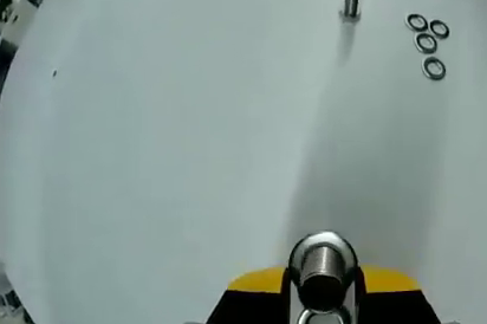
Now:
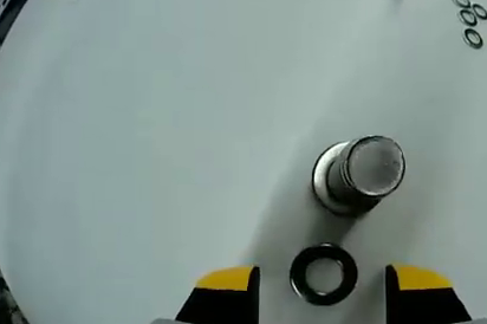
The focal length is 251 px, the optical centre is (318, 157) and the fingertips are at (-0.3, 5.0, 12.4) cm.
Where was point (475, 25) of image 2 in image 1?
[436, 50]
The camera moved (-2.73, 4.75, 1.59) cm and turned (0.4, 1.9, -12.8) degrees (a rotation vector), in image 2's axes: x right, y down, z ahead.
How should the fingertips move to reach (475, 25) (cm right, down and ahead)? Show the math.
Match in image 1: (436, 50)
Lens distortion: too large to triangulate
Depth ≈ 15.9 cm
Right of the camera ≈ 13.3 cm
Down from the camera ≈ -11.2 cm
From the fingertips = (right, down, depth) − fingertips = (13.3, -11.2, 15.9) − (-0.3, 5.0, 12.4) = (13.6, -16.2, 3.5) cm
If I closed now, would that point be between the fingertips? no
